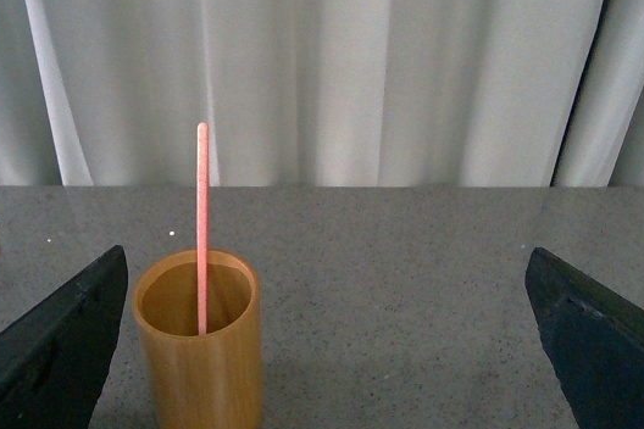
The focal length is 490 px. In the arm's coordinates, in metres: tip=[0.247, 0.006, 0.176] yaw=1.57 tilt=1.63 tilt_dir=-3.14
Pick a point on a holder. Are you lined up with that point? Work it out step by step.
Holder: at (198, 345)
Where the gripper would land, going straight down: below the image
Gap right in the image ≈ -0.058 m
Gap up in the image ≈ 0.118 m
Image right, in the arm's axes = (cos(yaw), sin(yaw)) = (cos(1.57), sin(1.57)) = (0.001, 1.000)
Image up, in the arm's axes = (-sin(yaw), cos(yaw)) = (-1.000, 0.001)
Move = gap right × image right + gap up × image up = -0.058 × (0.001, 1.000) + 0.118 × (-1.000, 0.001) = (-0.118, -0.058) m
Target = tip + move = (0.247, 0.006) + (-0.118, -0.058) = (0.129, -0.052) m
Distance to move = √((-0.118)² + (-0.058)²) = 0.131 m
Lined up (within 0.02 m)? 0.131 ≥ 0.02, so no
